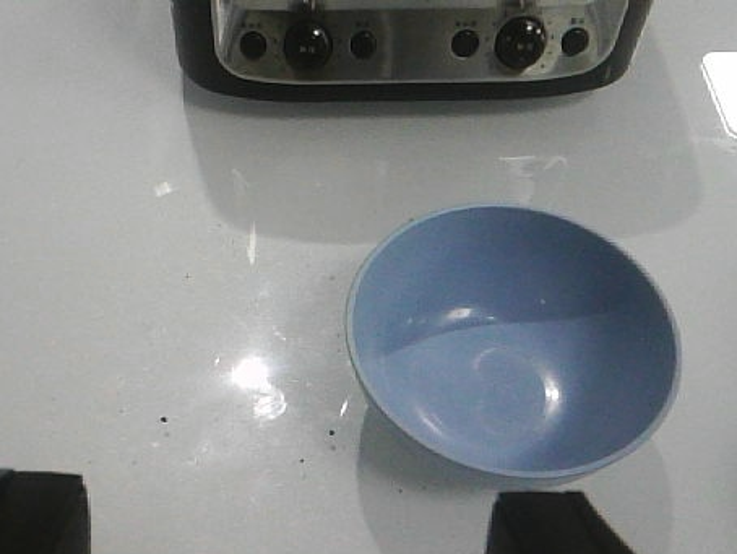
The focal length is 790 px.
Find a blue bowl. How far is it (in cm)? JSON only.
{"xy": [513, 340], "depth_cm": 38.2}
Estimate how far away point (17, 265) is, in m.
0.42
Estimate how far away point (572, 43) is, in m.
0.43
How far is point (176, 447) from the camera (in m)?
0.36
